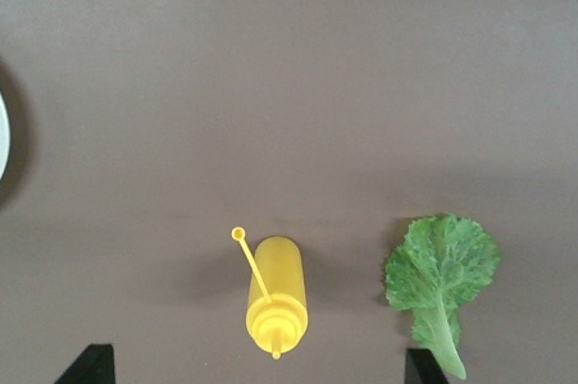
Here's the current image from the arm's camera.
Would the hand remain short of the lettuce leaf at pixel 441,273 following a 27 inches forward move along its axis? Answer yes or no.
no
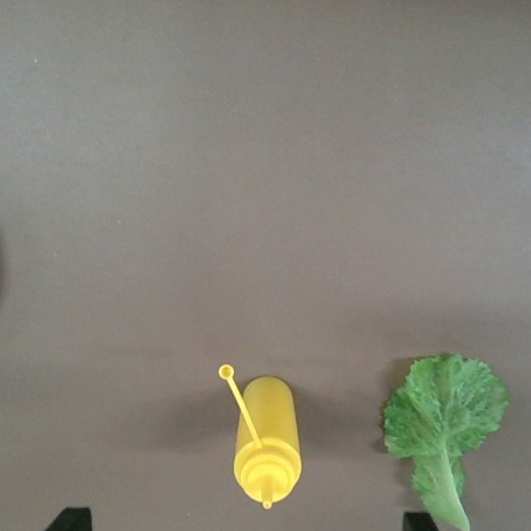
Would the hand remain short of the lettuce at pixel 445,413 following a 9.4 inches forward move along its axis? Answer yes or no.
yes
